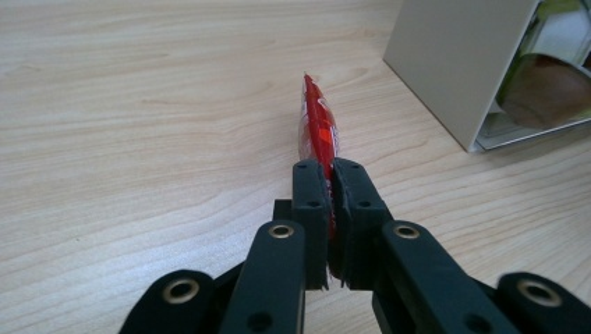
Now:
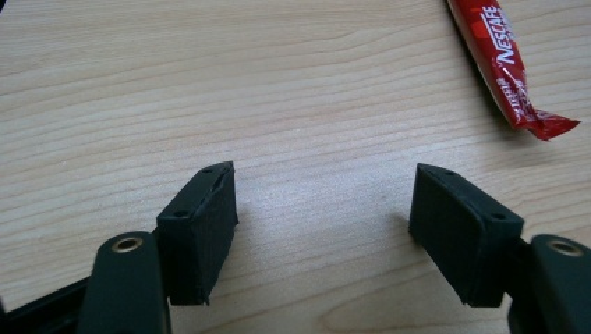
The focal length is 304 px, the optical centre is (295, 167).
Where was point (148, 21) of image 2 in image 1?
[5, 200]
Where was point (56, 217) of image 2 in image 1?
out of view
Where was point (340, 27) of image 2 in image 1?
[205, 189]
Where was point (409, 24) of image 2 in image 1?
[267, 180]
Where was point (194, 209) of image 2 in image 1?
on the gripper
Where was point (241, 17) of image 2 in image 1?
[109, 186]
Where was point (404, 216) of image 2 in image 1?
out of view
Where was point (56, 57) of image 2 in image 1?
out of view
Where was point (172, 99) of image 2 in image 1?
[21, 302]
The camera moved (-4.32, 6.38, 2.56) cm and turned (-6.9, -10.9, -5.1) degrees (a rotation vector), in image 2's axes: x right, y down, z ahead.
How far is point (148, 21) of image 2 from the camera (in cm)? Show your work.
Same point in image 1: (5, 200)
Lens distortion: small
Corrected for the turn = (5, 200) rotated by (6.9, 10.9, 5.1) degrees = (100, 141)
Disparity in y = 141 - 21 = 120 px
Pixels from centre = 141 - 167 = -26 px
Depth = (focal length · move down - pixels from centre · move ahead) / disparity = (304 · 6.38 - (-26) · 2.56) / 120 = (1939.52 - (-66.56)) / 120 = 2006.08 / 120 = 16.7 cm
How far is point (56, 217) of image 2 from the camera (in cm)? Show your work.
Same point in image 1: out of view, so can't triangulate
Estimated depth ≈ 10.9 cm
